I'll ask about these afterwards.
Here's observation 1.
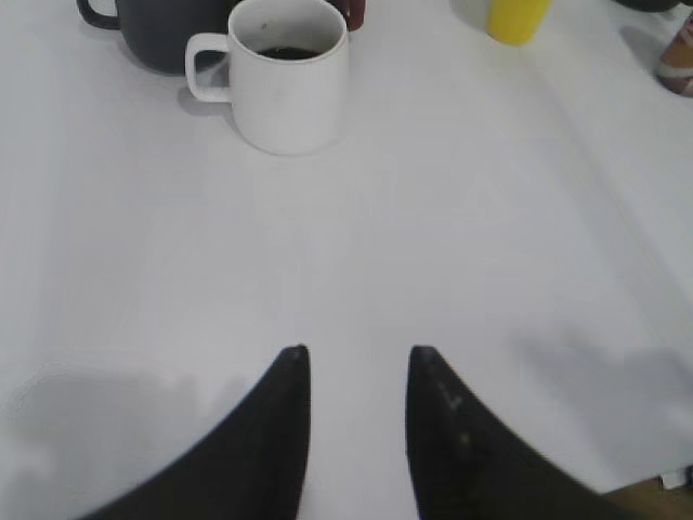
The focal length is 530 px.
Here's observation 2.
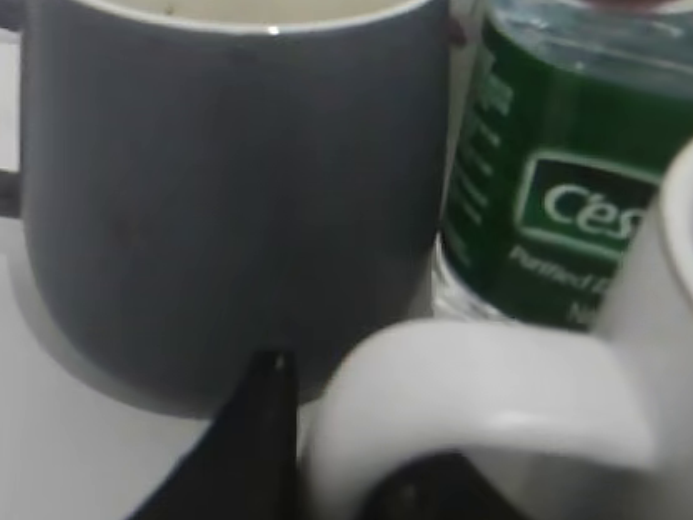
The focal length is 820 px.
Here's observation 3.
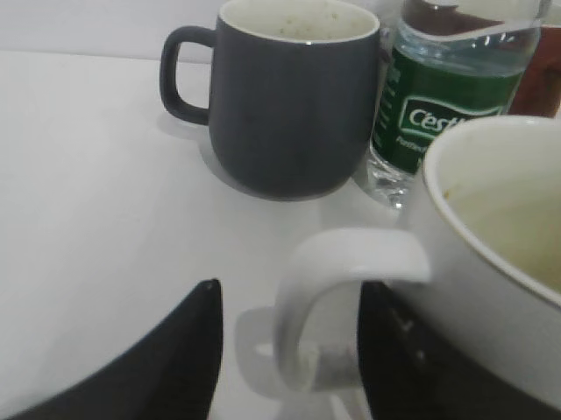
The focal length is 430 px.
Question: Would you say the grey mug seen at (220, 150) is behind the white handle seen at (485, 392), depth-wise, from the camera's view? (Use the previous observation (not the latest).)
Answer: Yep.

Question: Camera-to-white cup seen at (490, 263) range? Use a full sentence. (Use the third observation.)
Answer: Measured from the camera, the white cup seen at (490, 263) is 8.2 cm away.

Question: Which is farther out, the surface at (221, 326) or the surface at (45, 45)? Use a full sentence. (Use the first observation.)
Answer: From the camera's viewpoint, the farther of the surface at (221, 326) and the surface at (45, 45) is the surface at (45, 45).

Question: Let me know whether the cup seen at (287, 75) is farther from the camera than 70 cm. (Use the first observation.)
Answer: Nope.

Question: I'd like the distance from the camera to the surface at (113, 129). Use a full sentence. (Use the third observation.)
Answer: The surface at (113, 129) appears at a camera distance of 27.4 cm.

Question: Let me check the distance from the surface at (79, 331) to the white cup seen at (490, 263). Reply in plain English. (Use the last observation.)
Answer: Straight-line distance, the surface at (79, 331) to the white cup seen at (490, 263): 14.2 cm.

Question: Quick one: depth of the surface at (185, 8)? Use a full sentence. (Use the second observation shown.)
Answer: The camera sees the surface at (185, 8) at a depth of 18.1 cm.

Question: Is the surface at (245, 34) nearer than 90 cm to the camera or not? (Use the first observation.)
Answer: Yep.

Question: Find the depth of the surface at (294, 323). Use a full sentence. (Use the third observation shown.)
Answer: The camera is separated from the surface at (294, 323) by 10.5 cm.

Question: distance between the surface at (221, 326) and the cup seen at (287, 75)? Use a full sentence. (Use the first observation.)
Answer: Measured point to point, the surface at (221, 326) and the cup seen at (287, 75) are 16.9 cm apart.

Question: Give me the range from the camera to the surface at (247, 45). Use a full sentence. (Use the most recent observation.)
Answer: The distance between the lens and the surface at (247, 45) is 18.4 cm.

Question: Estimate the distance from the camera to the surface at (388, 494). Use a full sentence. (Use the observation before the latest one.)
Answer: The z-distance from the camera to the surface at (388, 494) is 8.3 cm.

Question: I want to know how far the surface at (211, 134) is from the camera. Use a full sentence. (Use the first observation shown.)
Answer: Judging by eye, the surface at (211, 134) is 42.0 cm from the camera.

